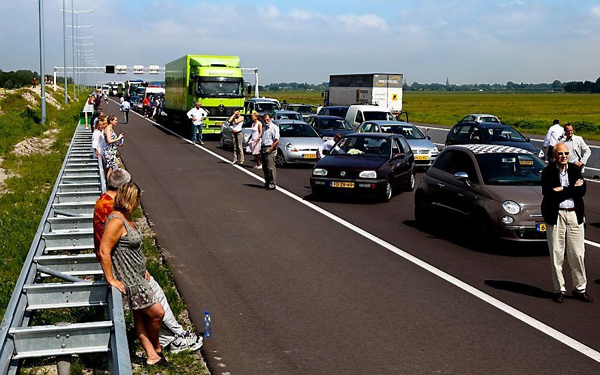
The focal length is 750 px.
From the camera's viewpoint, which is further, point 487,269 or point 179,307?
point 487,269

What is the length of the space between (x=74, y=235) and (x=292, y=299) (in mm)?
2601

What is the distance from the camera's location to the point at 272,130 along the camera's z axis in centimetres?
1867

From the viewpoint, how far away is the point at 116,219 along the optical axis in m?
5.87

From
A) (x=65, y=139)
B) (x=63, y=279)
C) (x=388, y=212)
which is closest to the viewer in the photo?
(x=63, y=279)

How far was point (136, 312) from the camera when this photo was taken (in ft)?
20.2

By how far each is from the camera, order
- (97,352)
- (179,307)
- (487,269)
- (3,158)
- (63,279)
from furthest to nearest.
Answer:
1. (3,158)
2. (487,269)
3. (179,307)
4. (63,279)
5. (97,352)

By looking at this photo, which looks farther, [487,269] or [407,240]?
[407,240]

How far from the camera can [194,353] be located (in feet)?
22.2

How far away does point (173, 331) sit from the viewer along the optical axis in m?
6.62

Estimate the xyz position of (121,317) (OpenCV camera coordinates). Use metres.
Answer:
(-1.28, 0.93, 5.39)

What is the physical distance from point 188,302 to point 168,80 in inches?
1562

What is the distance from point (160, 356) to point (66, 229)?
351cm

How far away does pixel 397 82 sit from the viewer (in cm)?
4859

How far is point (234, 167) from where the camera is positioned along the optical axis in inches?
962

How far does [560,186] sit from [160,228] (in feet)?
23.0

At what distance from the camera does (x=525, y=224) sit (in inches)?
429

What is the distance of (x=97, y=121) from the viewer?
15633 millimetres

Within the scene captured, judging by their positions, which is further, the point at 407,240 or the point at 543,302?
the point at 407,240

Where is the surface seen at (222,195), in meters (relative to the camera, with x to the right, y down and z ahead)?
(-1.80, 0.19, 17.53)

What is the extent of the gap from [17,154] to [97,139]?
1375 cm

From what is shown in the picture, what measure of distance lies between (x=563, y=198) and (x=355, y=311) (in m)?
2.73

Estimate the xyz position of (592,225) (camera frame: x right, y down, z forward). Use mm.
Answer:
(5528, 710, 14188)
